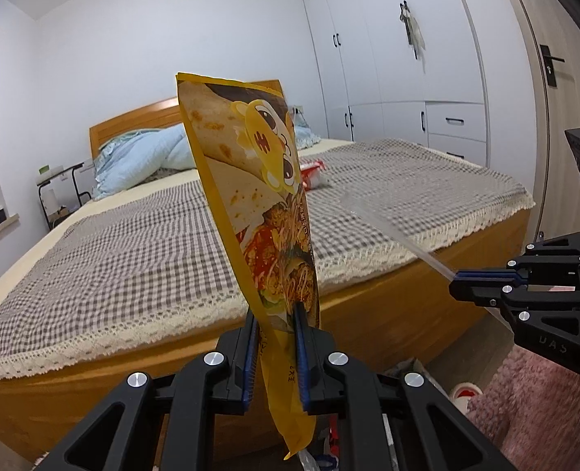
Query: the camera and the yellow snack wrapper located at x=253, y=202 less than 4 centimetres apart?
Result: no
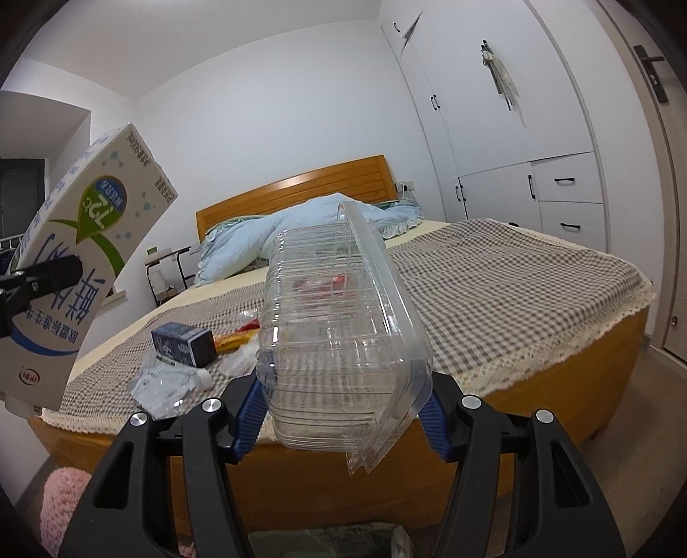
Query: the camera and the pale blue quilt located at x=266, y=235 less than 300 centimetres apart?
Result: yes
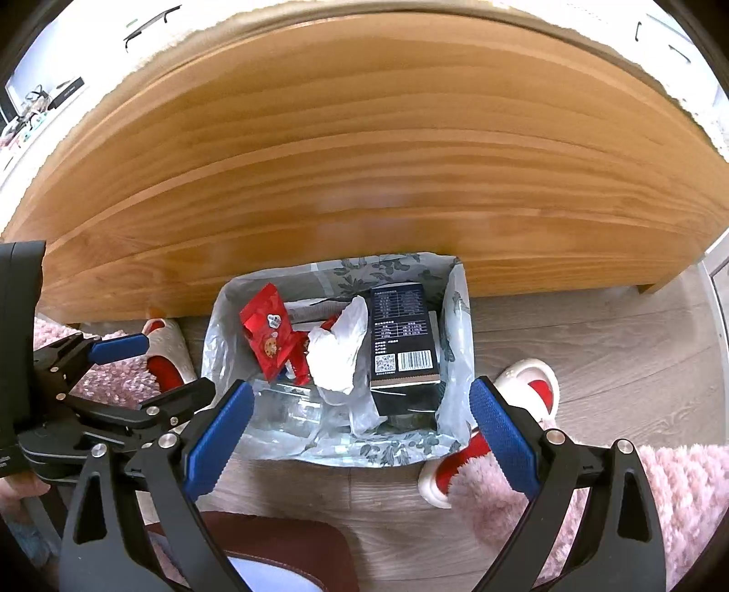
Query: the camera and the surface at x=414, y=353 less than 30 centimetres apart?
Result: yes
